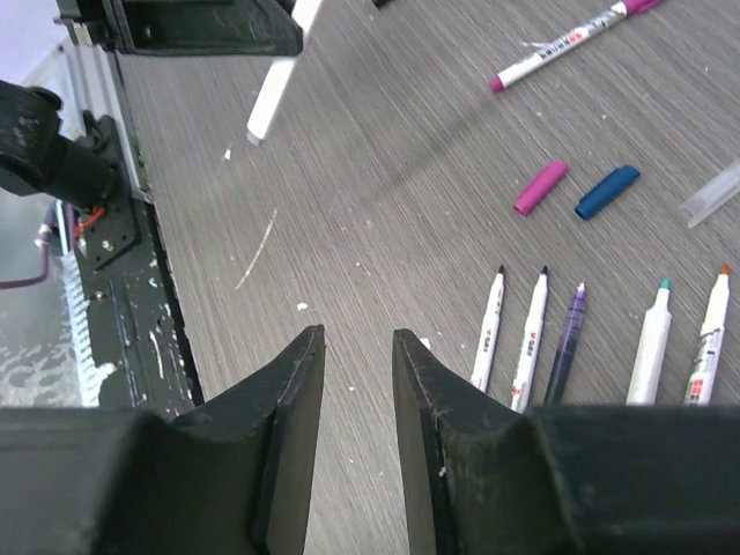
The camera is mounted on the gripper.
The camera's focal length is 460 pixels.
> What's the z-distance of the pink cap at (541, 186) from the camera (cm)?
30.1
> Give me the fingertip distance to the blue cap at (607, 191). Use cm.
21.8
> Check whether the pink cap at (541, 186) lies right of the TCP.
Yes.
